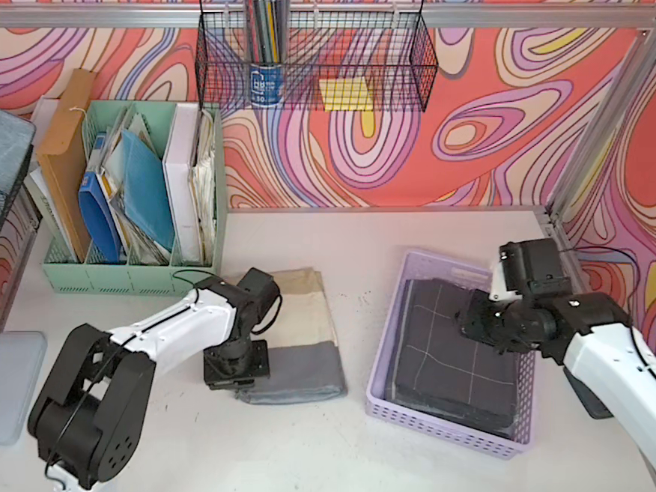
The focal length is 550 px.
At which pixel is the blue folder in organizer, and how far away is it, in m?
(100, 217), 0.997 m
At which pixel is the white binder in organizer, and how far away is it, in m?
(183, 138), 0.976 m
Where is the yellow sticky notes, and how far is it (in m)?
(356, 92), 0.930 m
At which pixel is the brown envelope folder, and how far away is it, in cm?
(63, 153), 83.8 cm
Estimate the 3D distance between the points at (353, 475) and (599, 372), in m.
0.444
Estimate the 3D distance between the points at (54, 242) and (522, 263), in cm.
83.0
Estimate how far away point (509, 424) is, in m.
0.880
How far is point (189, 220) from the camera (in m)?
0.997
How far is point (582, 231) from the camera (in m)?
1.185
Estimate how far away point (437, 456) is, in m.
0.897
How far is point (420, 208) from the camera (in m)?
1.267
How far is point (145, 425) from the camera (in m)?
0.547
